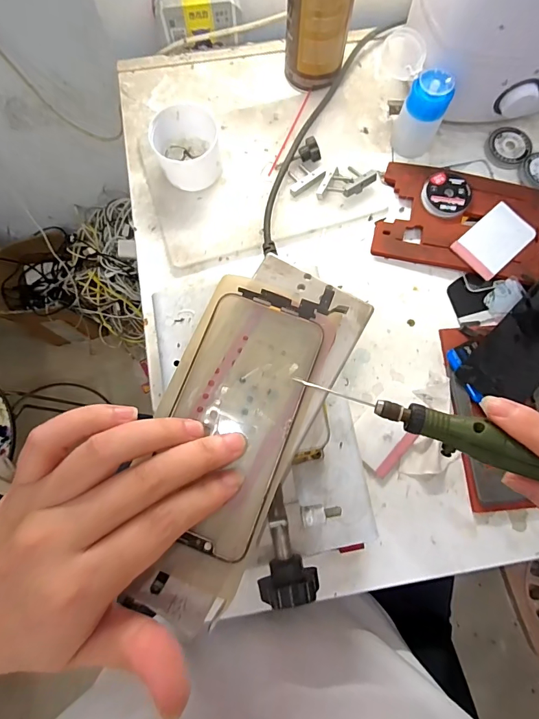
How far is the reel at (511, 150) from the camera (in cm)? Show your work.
Endpoints: (484, 147), (532, 147)
Real size ≈ 5.3 cm
Size in the image = 532 - 484 = 48 px
Focal length ≈ 400 px
Distance from the camera = focal length × real size / size in the image = 400 × 5.3 / 48 = 44.2 cm
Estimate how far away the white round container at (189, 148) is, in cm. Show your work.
Endpoints: (185, 104), (186, 191)
Real size ≈ 9.0 cm
Size in the image = √((186 - 185)² + (191 - 104)²) = 87 px
Distance from the camera = focal length × real size / size in the image = 400 × 9.0 / 87 = 41.4 cm
